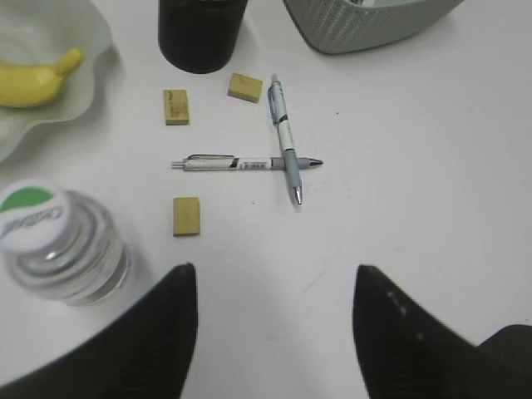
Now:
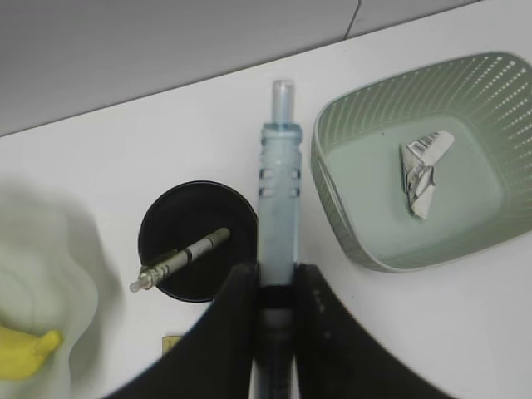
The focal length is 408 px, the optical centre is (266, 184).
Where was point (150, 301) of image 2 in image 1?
[149, 69]
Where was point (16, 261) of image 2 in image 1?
[18, 26]
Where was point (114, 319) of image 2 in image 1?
[117, 80]
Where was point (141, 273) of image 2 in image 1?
out of view
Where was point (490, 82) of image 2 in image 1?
out of view
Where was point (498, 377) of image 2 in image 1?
[434, 134]
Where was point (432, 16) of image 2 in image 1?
out of view
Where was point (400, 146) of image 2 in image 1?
out of view
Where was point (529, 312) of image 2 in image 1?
[453, 93]
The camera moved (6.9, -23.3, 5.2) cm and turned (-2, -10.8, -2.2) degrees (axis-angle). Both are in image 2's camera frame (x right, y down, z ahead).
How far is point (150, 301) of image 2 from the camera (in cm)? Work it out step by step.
In image 1: (149, 69)
Lens distortion: small
Corrected for the turn = (149, 69) rotated by (2, 10.8, 2.2) degrees = (233, 55)
Disparity in y = 55 - 301 = -246 px
Pixels from centre = 55 - 184 = -129 px
Depth = (focal length * move down - pixels from centre * move ahead) / disparity = (408 * (-23.3) - (-129) * 5.2) / (-246) = (-9506.4 - (-670.8)) / (-246) = -8835.6 / (-246) = 35.9 cm
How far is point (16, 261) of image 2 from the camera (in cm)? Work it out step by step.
In image 1: (18, 26)
Lens distortion: small
Corrected for the turn = (18, 26) rotated by (2, 10.8, 2.2) degrees = (117, 17)
Disparity in y = 17 - 261 = -244 px
Pixels from centre = 17 - 184 = -167 px
Depth = (focal length * move down - pixels from centre * move ahead) / disparity = (408 * (-23.3) - (-167) * 5.2) / (-244) = (-9506.4 - (-868.4)) / (-244) = -8638 / (-244) = 35.4 cm
